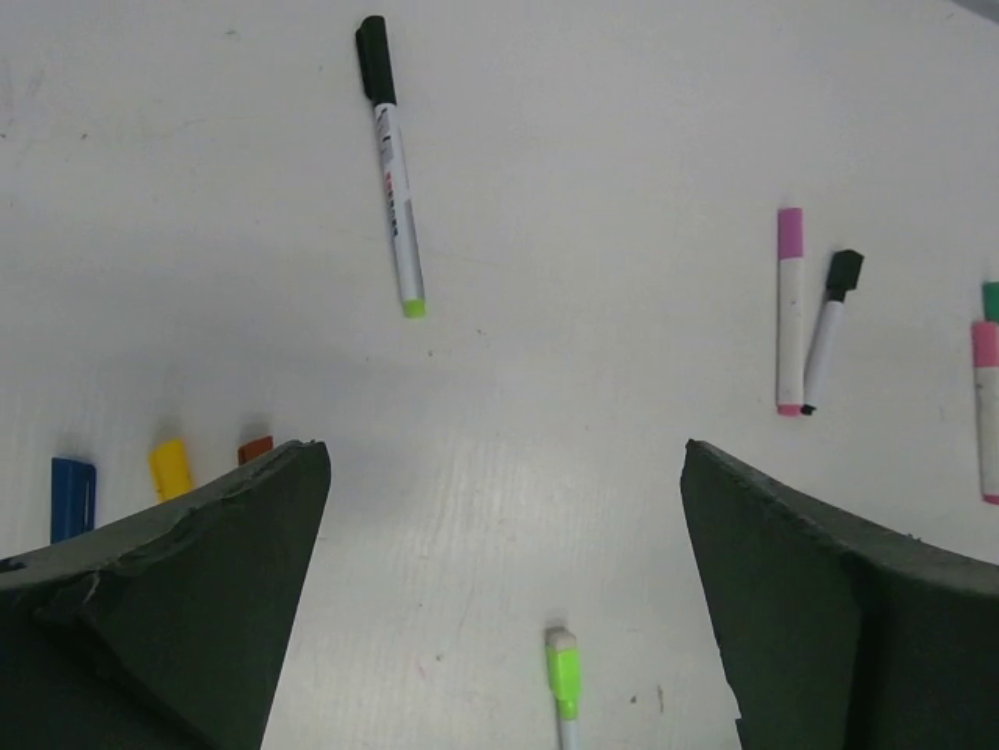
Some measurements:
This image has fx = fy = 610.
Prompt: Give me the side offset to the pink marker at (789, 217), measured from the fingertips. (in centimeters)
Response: About 16.7 centimeters to the right, I think.

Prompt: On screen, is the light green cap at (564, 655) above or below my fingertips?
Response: The light green cap at (564, 655) appears below the fingertips in the image.

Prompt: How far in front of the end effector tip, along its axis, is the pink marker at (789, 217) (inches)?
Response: 8.8 inches along the approach axis.

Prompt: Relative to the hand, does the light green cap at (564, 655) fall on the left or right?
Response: Right, as far as I can tell.

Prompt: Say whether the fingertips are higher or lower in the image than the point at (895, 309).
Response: In the image, the fingertips appear lower than the point at (895, 309).

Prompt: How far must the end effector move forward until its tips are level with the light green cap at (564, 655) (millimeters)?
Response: The light green cap at (564, 655): 6 millimeters.

